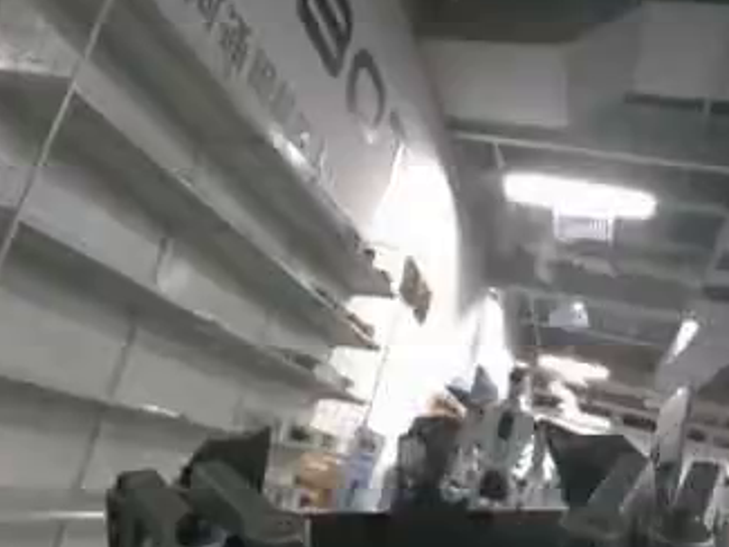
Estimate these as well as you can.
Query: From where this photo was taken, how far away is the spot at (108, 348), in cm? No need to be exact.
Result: 244 centimetres.
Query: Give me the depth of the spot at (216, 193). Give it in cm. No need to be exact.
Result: 296 centimetres.
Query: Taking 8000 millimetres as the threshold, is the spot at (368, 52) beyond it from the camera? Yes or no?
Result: No.
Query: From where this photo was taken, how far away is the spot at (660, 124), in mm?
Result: 6378 millimetres.
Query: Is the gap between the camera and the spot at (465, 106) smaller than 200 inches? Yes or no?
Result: No.
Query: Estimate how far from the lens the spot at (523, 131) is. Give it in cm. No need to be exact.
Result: 655 centimetres.
